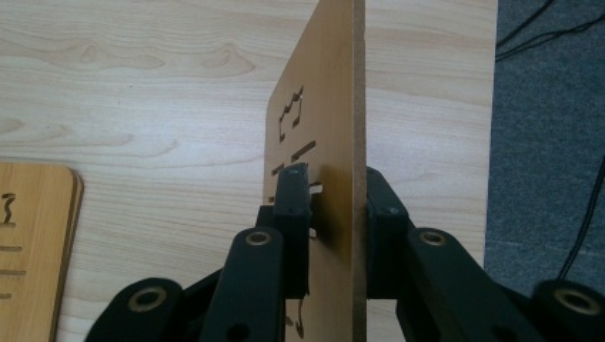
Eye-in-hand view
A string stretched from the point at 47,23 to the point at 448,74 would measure 30 centimeters.
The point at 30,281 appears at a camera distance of 20 centimeters.
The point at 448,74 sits 22 centimeters from the camera.
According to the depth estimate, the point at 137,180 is 21 centimeters from the camera.
